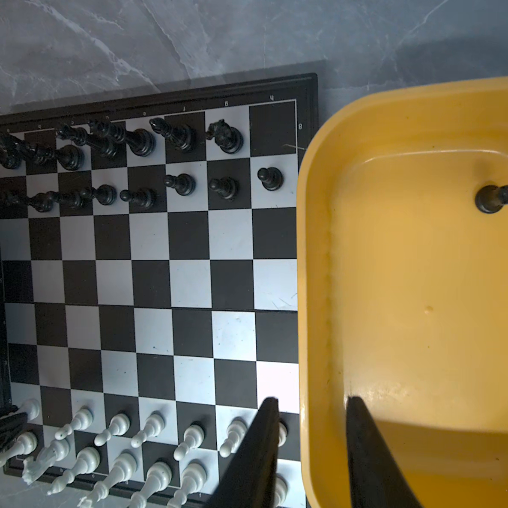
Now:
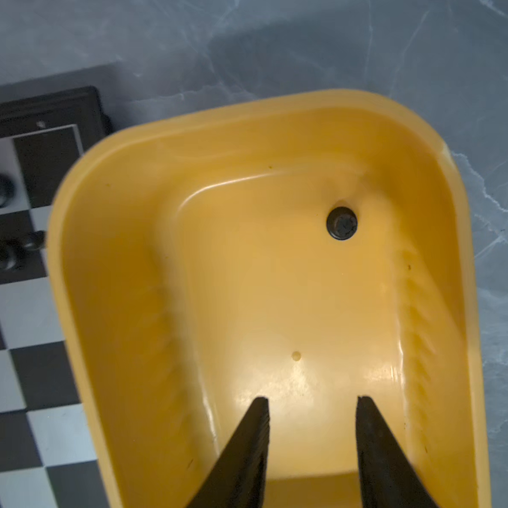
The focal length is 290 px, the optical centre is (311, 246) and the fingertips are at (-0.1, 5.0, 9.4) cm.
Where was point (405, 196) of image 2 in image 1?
out of view
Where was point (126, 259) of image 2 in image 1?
[321, 198]
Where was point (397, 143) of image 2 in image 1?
out of view
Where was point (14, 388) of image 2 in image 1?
[207, 290]
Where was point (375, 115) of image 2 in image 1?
out of view
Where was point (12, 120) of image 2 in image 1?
[252, 93]
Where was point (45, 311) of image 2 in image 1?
[243, 234]
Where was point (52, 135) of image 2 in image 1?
[277, 106]
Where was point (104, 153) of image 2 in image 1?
[356, 108]
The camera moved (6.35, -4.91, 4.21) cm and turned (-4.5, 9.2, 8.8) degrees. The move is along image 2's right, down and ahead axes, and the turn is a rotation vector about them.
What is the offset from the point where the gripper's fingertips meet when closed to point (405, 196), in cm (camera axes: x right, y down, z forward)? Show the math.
Same point in image 1: out of view, so can't triangulate
Estimated depth ≈ 14.7 cm
Right of the camera = (x - centre x) * depth / focal length = (405 - 311) * 14.7 / 290 = 4.8 cm
Down from the camera = (y - centre y) * depth / focal length = (196 - 246) * 14.7 / 290 = -2.5 cm
Offset = (right, down, depth) - fingertips = (4.8, -2.5, 14.7) - (-0.1, 5.0, 9.4) = (4.9, -7.5, 5.3) cm
Between the fingers? no
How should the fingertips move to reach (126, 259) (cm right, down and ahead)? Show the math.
Same point in image 1: (321, 198)
Lens distortion: small
With the camera's turn undone = (321, 198) rotated by (4.5, -9.2, -8.8) degrees = (265, 176)
Disparity in x = 265 - 126 = 139 px
Pixels from centre = 265 - 311 = -46 px
Depth = (focal length * move right - pixels from centre * move ahead) / disparity = (290 * 6.35 - (-46) * 4.21) / 139 = (1841.5 - (-193.66)) / 139 = 2035.16 / 139 = 14.6 cm
Right of the camera = (x - centre x) * depth / focal length = (126 - 311) * 14.6 / 290 = -9.3 cm
Down from the camera = (y - centre y) * depth / focal length = (259 - 246) * 14.6 / 290 = 0.7 cm
Offset = (right, down, depth) - fingertips = (-9.3, 0.7, 14.6) - (-0.1, 5.0, 9.4) = (-9.2, -4.3, 5.2) cm
Between the fingers? no
